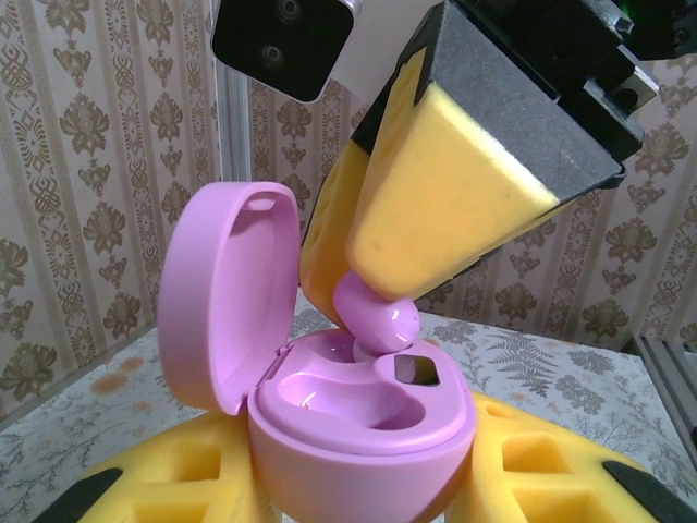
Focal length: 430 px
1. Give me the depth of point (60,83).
48.3 centimetres.
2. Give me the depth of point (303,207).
80.4 centimetres.
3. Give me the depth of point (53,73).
47.5 centimetres.
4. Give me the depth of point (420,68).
9.3 centimetres.
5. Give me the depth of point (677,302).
64.2 centimetres.
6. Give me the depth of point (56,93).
48.1 centimetres.
